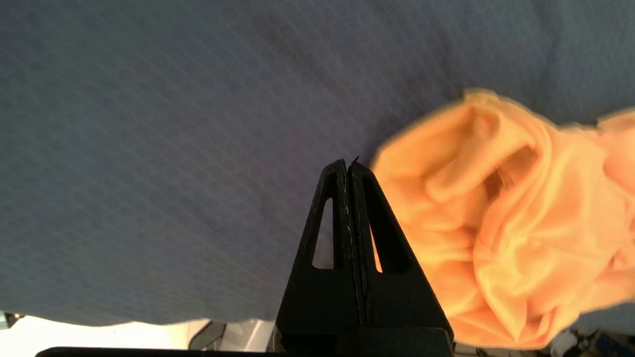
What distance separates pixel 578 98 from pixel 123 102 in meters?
0.249

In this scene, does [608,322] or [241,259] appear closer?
[241,259]

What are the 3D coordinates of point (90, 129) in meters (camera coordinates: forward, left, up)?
(0.140, 0.100, 0.024)

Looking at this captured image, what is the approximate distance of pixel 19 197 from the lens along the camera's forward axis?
145 mm

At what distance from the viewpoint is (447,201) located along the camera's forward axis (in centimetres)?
17.7

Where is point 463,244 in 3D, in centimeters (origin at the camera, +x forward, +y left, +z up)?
(19.3, -8.6, -3.6)

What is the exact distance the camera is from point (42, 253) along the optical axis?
6.32 inches

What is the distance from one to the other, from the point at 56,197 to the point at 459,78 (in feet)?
0.686

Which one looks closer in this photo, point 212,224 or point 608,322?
point 212,224

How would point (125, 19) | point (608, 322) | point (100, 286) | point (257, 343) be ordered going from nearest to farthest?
point (125, 19) < point (100, 286) < point (608, 322) < point (257, 343)

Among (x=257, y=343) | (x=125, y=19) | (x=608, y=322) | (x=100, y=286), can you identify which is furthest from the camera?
(x=257, y=343)

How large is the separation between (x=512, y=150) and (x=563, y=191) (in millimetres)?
43

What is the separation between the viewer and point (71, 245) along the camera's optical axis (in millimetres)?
160

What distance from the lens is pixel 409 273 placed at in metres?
0.082

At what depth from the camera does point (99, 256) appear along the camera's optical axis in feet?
0.542

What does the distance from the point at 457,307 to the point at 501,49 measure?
155 mm

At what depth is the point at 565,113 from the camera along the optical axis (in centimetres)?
19.7

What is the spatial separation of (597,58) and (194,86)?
0.226 meters

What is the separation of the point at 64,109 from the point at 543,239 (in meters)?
0.242

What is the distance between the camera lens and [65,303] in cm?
18.2

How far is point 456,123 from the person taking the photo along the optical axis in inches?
6.30

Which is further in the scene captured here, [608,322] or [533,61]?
[608,322]

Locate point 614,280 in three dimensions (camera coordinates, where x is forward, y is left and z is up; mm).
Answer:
(213, -195, -64)
